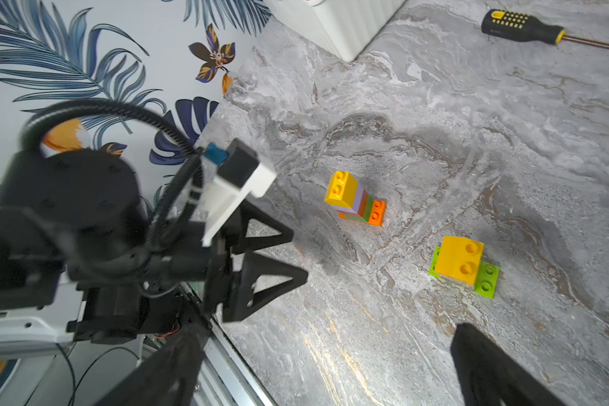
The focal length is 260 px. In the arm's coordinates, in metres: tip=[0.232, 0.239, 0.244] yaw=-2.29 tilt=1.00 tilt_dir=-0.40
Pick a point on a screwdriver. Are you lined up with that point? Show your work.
Screwdriver: pixel (520, 26)
Spot straight below the gripper: (426, 333)
Gap right in the image: about 0.170 m
Gap up in the image: about 0.330 m
Image right, in the arm's axes = (cos(yaw), sin(yaw)) = (cos(-2.29), sin(-2.29)) = (-0.659, -0.752)
Image up, in the arm's axes = (-sin(yaw), cos(yaw)) = (0.752, -0.659)
Move = gap right * image right + gap up * image up = 0.170 * (-0.659, -0.752) + 0.330 * (0.752, -0.659) = (0.136, -0.345) m
New position = tip + move = (0.232, 0.239) + (0.136, -0.345) = (0.368, -0.106) m
Distance to move = sqrt(0.136^2 + (-0.345)^2) = 0.371 m
Lined up (within 0.02 m)? 0.371 >= 0.02, so no
